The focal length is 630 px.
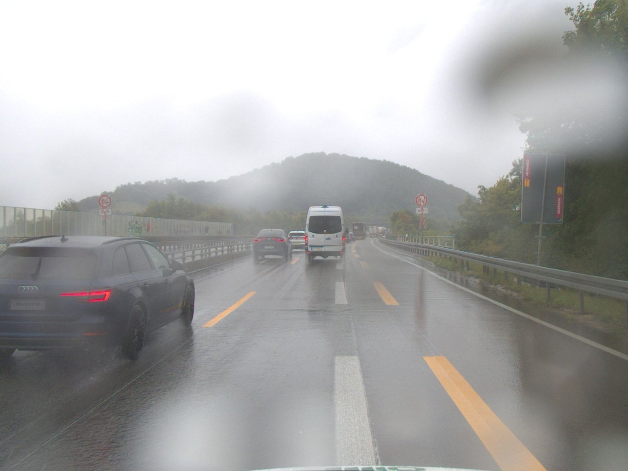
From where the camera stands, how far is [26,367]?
20.2 ft

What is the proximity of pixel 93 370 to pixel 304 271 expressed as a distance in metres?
23.5

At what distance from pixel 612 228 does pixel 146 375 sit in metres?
17.4

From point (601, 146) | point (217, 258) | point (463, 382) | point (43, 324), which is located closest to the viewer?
point (43, 324)

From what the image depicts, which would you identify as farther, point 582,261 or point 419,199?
point 419,199

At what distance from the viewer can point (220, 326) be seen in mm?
10539

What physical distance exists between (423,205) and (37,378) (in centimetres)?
3315

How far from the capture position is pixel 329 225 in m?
29.7

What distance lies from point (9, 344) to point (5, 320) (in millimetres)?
465

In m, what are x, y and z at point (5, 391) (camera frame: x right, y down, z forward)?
(-2.73, 1.32, 5.76)

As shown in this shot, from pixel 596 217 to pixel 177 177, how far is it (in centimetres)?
2442

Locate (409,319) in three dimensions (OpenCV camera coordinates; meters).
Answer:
(5.77, 4.83, 37.91)

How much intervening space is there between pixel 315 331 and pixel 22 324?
23.8 meters

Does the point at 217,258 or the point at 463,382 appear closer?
the point at 463,382

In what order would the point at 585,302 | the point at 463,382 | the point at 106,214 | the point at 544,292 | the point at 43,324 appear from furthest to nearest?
the point at 106,214, the point at 544,292, the point at 585,302, the point at 463,382, the point at 43,324

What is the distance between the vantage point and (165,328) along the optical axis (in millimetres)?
9004

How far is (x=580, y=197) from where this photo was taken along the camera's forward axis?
22194 millimetres

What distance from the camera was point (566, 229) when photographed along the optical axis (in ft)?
73.8

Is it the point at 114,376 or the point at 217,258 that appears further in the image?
the point at 217,258

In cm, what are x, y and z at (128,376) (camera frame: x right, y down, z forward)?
(-196, 142, 678)

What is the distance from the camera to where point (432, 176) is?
124 feet

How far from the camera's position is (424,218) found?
37.9m

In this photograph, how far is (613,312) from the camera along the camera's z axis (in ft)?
37.9
